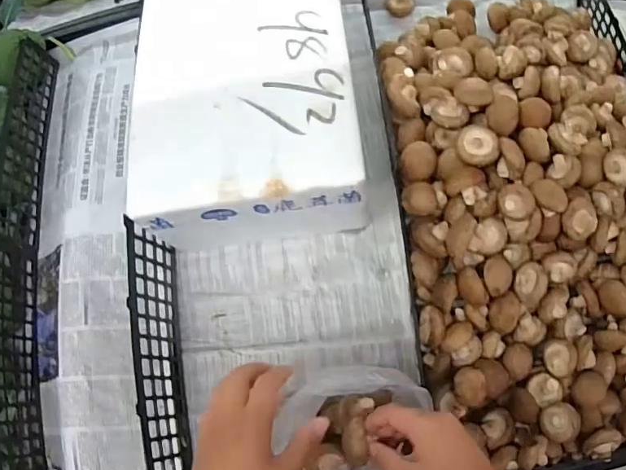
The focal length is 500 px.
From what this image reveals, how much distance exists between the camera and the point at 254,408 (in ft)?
1.279

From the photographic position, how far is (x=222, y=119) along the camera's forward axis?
560 millimetres

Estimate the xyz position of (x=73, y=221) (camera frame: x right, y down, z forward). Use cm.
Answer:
(-35.9, -2.4, 69.3)

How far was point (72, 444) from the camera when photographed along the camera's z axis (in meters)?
0.572

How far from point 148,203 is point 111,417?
291mm

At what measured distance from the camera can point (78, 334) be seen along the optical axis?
62.8 cm

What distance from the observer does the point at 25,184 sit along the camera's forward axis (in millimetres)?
725

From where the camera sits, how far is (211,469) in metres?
0.355

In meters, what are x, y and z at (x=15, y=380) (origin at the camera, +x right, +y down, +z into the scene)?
(-0.442, 0.207, 0.625)

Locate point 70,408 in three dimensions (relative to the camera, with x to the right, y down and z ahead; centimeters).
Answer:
(-33.0, 22.8, 59.2)

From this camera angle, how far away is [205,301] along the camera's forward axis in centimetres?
68.1

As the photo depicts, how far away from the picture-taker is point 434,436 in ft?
1.337

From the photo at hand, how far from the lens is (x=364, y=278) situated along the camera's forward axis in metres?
0.666
